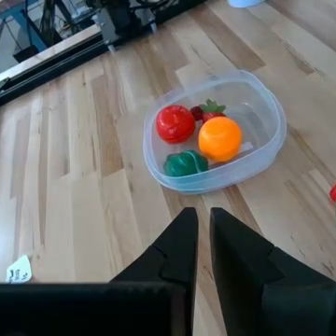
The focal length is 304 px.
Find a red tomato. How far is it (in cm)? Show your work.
Location: (174, 123)
Endpoints: (155, 124), (194, 124)
Apparent span = 194 - 155 = 39 px
Physical span ≈ 5.4 cm
Depth = focal length × physical span / apparent span = 304 × 5.4 / 39 = 42.1 cm
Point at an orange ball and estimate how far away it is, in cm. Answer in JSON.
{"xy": [219, 137], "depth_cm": 35.3}
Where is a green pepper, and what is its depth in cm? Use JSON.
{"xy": [185, 164], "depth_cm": 35.6}
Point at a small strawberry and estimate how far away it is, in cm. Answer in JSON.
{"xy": [208, 110], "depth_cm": 42.6}
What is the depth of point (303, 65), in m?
0.440
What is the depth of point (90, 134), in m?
0.518
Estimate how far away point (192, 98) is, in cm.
45.8
